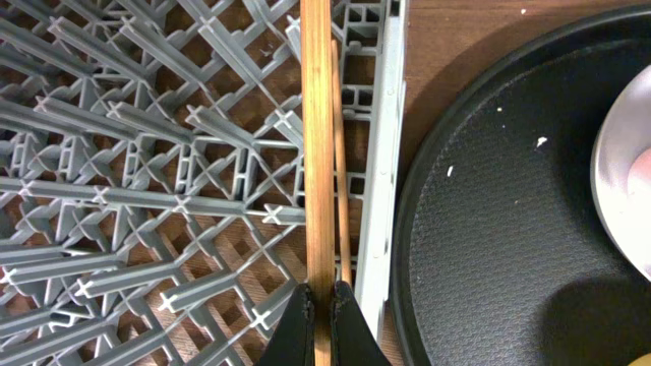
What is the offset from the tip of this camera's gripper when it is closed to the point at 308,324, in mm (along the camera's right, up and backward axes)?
(-3, 2, 20)

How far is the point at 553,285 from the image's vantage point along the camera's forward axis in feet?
0.749

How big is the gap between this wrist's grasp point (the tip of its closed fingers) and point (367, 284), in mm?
61

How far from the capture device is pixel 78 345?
0.256m

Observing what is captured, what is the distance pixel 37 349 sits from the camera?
0.768 ft

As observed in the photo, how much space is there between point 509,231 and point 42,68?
0.418 m

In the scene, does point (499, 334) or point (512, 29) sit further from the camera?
point (512, 29)

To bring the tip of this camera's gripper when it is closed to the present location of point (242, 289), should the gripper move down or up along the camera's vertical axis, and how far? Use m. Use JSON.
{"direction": "down", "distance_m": 0.047}

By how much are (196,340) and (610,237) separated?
308 mm

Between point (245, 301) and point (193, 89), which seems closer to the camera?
point (245, 301)

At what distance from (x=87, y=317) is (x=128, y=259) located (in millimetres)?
52

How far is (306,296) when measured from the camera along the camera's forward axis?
85mm

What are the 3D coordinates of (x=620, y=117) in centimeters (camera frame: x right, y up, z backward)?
(19.6, 4.4, -21.7)

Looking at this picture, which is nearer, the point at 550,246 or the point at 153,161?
the point at 550,246

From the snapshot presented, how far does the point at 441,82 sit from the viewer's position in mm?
258

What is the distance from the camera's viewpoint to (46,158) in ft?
0.926

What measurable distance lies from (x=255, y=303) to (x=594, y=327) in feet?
0.790

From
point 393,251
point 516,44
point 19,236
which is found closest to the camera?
point 393,251

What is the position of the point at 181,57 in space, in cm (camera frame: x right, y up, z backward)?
(-10.9, 9.6, -24.8)

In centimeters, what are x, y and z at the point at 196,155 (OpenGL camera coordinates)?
(-10.4, 2.3, -26.6)

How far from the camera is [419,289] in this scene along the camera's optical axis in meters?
0.242

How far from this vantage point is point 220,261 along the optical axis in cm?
25.3

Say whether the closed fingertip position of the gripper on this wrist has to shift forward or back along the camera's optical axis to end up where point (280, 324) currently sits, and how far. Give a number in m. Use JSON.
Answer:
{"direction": "back", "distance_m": 0.027}

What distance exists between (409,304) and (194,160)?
0.200m

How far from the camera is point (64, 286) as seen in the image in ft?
0.908

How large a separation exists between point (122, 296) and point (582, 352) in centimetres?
33.5

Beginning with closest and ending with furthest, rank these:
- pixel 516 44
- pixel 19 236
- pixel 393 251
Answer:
pixel 393 251 < pixel 516 44 < pixel 19 236
